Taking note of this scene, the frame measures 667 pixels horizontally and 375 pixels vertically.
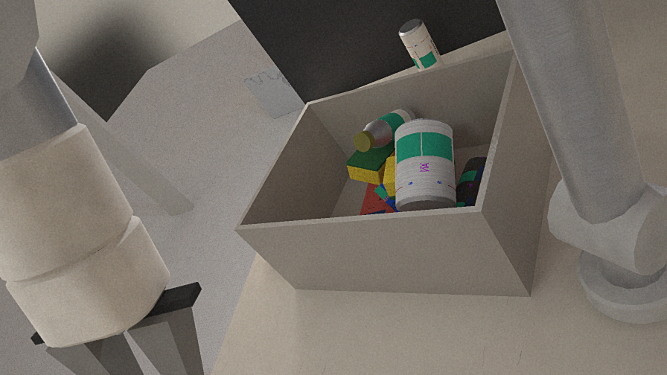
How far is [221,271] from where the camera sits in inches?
100.32

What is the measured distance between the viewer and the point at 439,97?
825 mm

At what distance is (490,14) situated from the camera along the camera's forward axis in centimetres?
106.2

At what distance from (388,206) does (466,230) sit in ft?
0.756

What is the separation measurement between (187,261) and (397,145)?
2353mm

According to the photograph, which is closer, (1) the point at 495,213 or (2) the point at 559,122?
(2) the point at 559,122

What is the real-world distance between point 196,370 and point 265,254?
0.516m

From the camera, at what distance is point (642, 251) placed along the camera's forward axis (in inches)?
18.39

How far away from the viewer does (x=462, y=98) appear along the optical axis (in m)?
0.809

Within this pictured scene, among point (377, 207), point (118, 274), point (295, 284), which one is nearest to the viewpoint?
point (118, 274)

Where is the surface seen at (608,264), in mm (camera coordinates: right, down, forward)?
(284, 80, 528)

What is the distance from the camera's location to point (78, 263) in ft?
0.811

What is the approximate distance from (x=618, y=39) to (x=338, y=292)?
0.638 metres

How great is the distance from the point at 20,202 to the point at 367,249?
503 millimetres

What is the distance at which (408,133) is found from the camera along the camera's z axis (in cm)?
63.8

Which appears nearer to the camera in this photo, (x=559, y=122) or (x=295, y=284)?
(x=559, y=122)

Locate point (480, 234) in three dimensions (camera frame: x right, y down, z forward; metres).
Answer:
(0.165, 0.052, 0.573)

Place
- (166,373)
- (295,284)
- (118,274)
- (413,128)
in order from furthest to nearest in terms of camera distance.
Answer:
(295,284) > (413,128) > (166,373) > (118,274)

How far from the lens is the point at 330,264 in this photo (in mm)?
764

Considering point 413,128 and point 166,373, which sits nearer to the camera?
point 166,373

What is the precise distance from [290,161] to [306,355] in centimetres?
32.6

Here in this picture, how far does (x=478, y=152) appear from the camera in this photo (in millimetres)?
864

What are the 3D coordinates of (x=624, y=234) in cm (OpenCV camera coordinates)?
(26.5, 4.2, 46.5)
